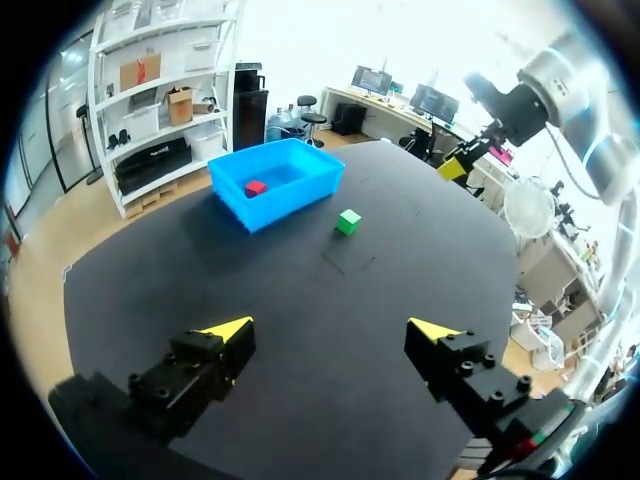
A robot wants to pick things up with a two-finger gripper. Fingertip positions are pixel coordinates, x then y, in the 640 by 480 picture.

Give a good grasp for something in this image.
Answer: [[336, 218], [358, 233]]

